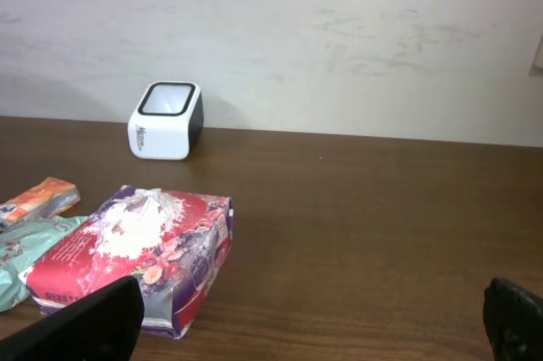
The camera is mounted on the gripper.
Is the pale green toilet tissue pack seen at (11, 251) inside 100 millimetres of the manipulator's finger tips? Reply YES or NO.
NO
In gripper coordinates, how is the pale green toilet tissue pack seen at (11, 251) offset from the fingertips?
left: 258 millimetres, then down: 111 millimetres, then forward: 161 millimetres
